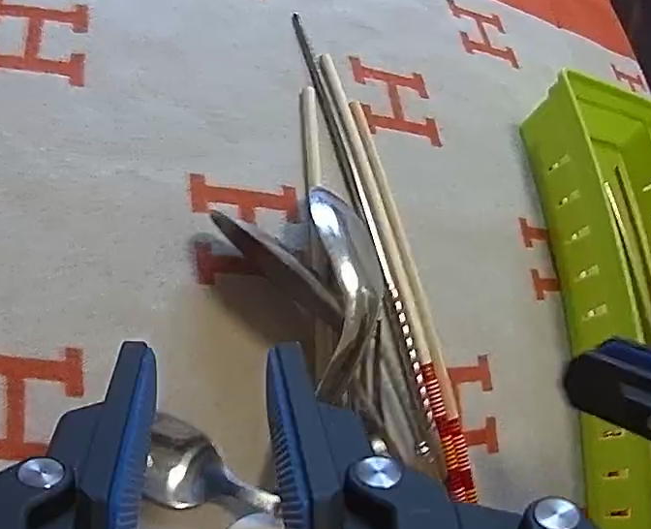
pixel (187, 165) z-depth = 228 mm
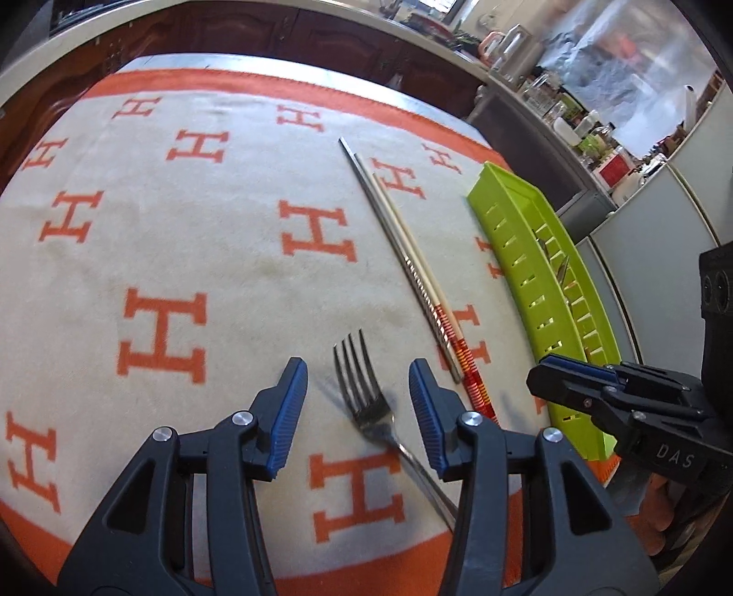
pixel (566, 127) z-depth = 597 mm
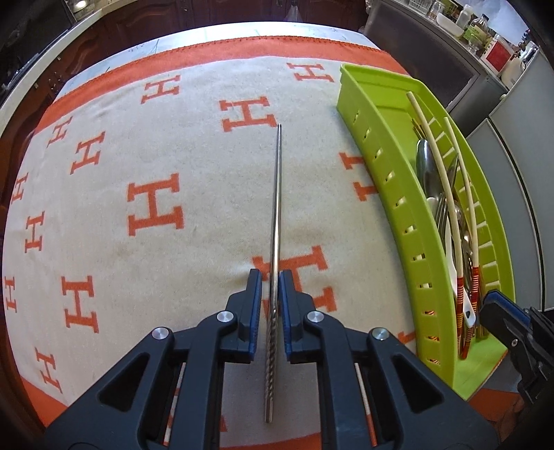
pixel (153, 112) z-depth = 172 mm
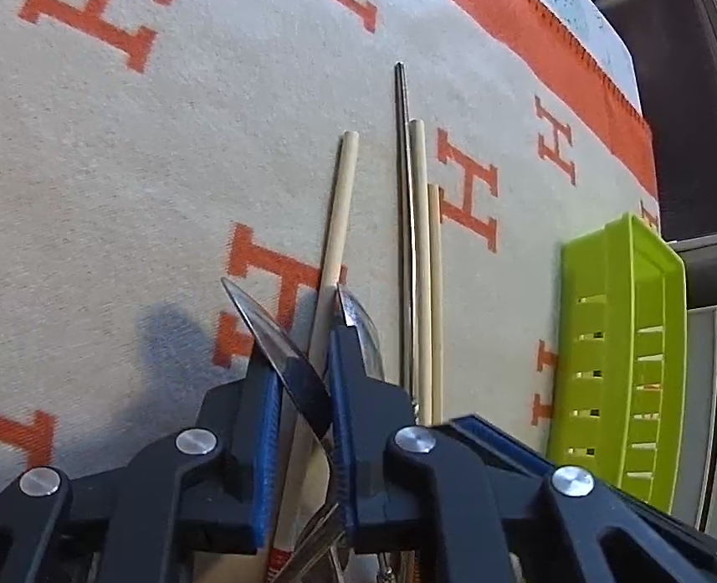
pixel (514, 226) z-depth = 255 mm
